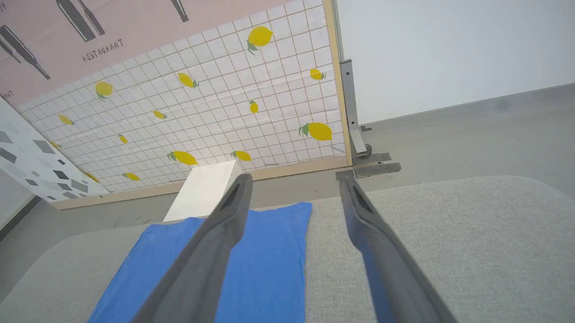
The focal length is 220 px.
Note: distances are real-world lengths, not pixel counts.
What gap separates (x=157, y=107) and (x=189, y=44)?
0.941 feet

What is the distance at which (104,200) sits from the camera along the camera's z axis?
1.24 m

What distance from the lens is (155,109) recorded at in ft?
2.67

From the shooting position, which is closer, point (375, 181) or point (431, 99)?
point (375, 181)

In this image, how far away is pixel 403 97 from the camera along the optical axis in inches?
36.06

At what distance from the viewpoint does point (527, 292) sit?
0.707 ft

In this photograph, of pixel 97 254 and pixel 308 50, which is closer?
pixel 97 254

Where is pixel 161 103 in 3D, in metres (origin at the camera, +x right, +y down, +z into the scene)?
(-0.458, -0.204, 0.801)

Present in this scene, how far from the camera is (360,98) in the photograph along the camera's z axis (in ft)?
3.07

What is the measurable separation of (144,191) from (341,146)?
3.375 feet

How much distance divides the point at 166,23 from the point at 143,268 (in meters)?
0.64

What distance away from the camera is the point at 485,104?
0.90 metres

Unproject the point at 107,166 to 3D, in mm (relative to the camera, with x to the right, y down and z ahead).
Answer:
(-863, 32, 1045)

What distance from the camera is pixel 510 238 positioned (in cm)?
26.2

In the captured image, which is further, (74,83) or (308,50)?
(74,83)

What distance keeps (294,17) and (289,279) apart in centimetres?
63.2

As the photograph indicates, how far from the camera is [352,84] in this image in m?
0.87

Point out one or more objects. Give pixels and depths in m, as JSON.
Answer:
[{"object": "lemon-print tiled panel", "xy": [201, 112], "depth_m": 0.814}, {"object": "white box", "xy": [201, 193], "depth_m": 0.856}]
